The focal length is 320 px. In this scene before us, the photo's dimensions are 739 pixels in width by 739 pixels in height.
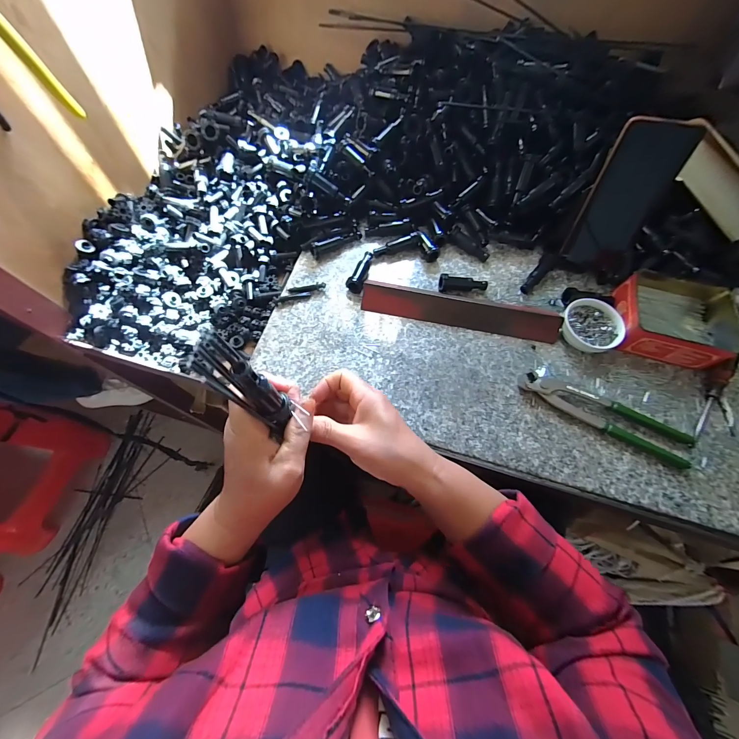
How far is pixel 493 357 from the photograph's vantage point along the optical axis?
1.376 feet

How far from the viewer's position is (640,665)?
0.23 meters

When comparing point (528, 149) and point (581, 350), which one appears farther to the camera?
point (528, 149)

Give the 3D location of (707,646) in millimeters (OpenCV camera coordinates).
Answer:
(910, 747, 870)

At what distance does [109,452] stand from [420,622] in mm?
1313

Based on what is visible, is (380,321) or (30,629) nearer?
(380,321)

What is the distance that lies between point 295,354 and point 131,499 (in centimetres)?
109.3

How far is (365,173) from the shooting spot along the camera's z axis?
472 millimetres

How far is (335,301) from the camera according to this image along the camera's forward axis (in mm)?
445

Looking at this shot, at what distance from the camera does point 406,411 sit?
0.39 m

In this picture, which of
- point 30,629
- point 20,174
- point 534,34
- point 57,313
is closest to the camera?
point 20,174

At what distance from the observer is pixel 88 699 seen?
228 millimetres

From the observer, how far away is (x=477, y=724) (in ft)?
0.60

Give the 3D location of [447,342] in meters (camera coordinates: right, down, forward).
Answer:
(0.103, -0.036, 0.427)

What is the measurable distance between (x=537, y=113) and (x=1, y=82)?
0.61 meters

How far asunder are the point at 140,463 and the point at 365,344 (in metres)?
1.14

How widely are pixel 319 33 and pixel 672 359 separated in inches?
29.40

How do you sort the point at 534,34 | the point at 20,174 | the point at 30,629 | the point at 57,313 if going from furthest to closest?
1. the point at 30,629
2. the point at 534,34
3. the point at 57,313
4. the point at 20,174

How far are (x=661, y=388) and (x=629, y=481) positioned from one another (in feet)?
0.44

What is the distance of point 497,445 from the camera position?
0.38 metres

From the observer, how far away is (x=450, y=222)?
1.573 feet

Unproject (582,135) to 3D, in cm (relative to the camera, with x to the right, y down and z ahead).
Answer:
(29.1, -31.9, 44.1)

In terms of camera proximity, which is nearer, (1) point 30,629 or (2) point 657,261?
(2) point 657,261
